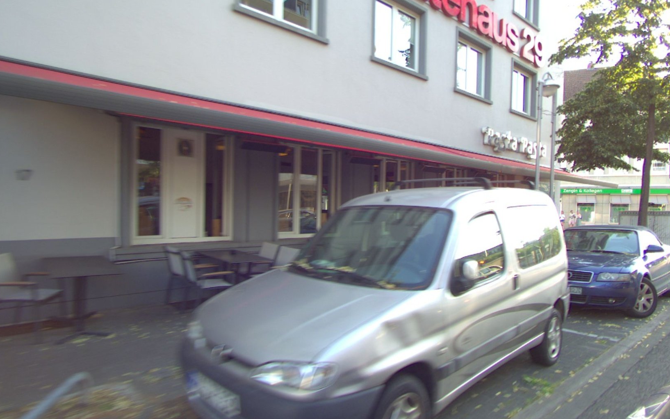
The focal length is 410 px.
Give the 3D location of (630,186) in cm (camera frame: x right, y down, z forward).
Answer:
(2549, -188, 3661)

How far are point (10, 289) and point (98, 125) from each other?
222 centimetres

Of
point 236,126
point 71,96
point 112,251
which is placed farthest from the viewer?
point 112,251

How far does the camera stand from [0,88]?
3144 millimetres

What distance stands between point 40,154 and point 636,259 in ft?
28.0

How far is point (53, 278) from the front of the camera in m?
4.66

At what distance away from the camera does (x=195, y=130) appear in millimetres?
6460

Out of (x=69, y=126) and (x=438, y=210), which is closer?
(x=438, y=210)

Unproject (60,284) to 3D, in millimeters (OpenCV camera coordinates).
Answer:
(-3522, 922, 5038)

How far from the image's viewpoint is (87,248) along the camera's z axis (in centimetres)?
526

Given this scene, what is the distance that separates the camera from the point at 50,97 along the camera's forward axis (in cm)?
338

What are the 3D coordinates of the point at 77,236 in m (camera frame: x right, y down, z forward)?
(-3.39, 0.34, 5.20)

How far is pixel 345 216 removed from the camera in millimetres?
3617

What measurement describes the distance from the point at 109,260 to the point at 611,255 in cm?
749

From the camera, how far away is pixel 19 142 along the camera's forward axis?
4.74 meters

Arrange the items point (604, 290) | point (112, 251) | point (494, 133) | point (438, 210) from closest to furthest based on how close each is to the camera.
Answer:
point (438, 210) < point (112, 251) < point (604, 290) < point (494, 133)

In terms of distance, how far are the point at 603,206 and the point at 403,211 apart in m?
41.6

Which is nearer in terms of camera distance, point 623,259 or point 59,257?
point 59,257

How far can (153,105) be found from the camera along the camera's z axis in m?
3.95

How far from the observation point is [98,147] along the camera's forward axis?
5344mm

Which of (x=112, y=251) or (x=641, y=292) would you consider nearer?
(x=112, y=251)

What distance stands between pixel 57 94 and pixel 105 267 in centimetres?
259

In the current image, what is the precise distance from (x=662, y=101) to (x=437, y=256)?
1055 centimetres
